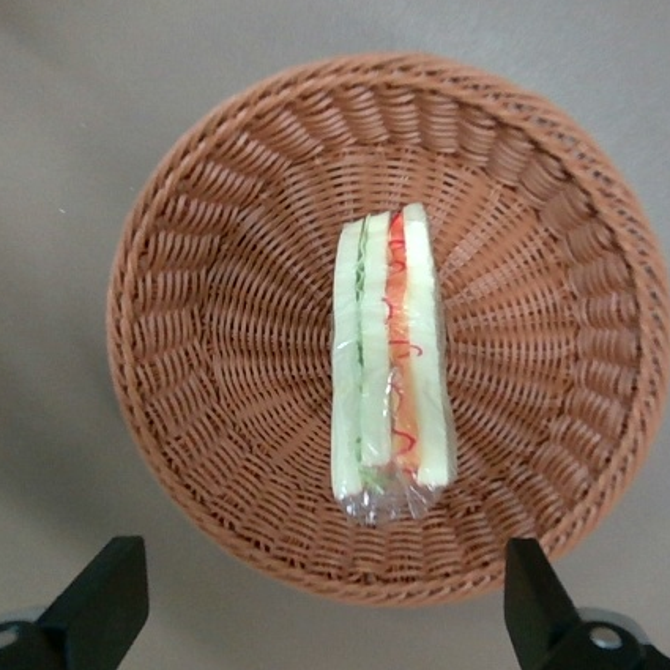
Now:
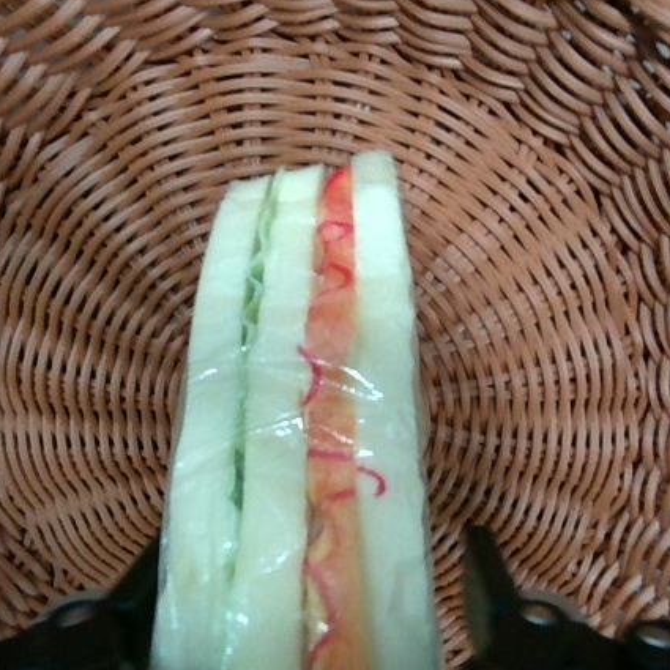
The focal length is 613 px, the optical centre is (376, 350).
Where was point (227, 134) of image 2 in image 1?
[335, 199]
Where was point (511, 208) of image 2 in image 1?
[488, 223]
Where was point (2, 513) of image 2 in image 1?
[224, 413]
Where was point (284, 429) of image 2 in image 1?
[378, 331]
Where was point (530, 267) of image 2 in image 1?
[502, 253]
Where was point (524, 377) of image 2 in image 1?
[503, 313]
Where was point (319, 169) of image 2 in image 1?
[387, 214]
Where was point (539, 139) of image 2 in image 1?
[500, 185]
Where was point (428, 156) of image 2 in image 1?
[440, 200]
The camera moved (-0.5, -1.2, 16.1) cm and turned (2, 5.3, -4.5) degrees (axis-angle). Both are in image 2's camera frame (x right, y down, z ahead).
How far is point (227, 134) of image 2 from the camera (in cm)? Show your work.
In image 1: (335, 199)
Lens distortion: small
With the camera's turn undone = (335, 199) rotated by (-2, -5.3, 4.5) degrees = (289, 215)
Shift in y = 215 - 134 = 81 px
Pixels from centre = 215 - 350 = -135 px
Depth = (focal length · move down - pixels from centre · move ahead) / shift = (613 · (-1.2) - (-135) · 16.1) / 81 = (-735.6 - (-2173.5)) / 81 = 1437.9 / 81 = 17.8 cm
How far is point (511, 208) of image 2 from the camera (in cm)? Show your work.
In image 1: (488, 223)
Lens distortion: small
With the camera's turn undone = (488, 223) rotated by (-2, -5.3, 4.5) degrees = (438, 253)
Shift in x = 438 - 511 = -73 px
Pixels from centre = 438 - 376 = 62 px
Depth = (focal length · move right - pixels from centre · move ahead) / shift = (613 · (-0.5) - 62 · 16.1) / (-73) = (-306.5 - 998.2) / (-73) = -1304.7 / (-73) = 17.9 cm
